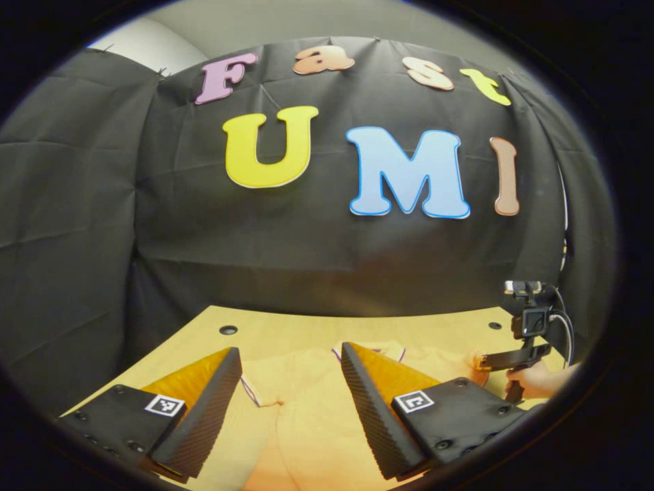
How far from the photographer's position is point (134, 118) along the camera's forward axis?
1.742ft

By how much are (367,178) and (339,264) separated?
286 mm

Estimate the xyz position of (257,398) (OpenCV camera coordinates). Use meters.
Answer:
(-0.110, 0.316, 0.291)

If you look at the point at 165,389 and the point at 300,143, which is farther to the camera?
the point at 300,143

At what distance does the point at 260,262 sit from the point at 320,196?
0.284 m

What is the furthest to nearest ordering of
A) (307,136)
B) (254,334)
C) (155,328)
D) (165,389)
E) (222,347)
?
(155,328) > (307,136) > (254,334) > (222,347) > (165,389)

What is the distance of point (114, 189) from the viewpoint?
52.8cm

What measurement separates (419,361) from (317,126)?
756 millimetres

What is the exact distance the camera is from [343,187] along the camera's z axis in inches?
23.66

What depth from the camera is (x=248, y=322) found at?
0.575 m

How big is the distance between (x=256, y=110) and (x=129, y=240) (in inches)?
29.89

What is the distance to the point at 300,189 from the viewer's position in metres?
0.608

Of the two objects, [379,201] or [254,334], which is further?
[379,201]

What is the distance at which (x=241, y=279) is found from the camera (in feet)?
2.115

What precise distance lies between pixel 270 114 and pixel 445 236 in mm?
700

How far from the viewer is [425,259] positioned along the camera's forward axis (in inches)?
24.14

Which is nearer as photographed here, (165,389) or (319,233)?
(165,389)

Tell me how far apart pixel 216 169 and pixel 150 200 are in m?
0.323

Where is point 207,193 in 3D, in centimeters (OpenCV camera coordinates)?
(-38.0, -19.5, 61.8)

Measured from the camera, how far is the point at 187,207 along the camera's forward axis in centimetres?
62.4

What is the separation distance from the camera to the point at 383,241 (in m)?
0.609

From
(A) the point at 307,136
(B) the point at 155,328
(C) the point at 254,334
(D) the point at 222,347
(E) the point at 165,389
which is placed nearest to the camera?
(E) the point at 165,389

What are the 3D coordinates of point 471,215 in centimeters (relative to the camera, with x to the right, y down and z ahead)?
(44.9, -10.6, 56.5)
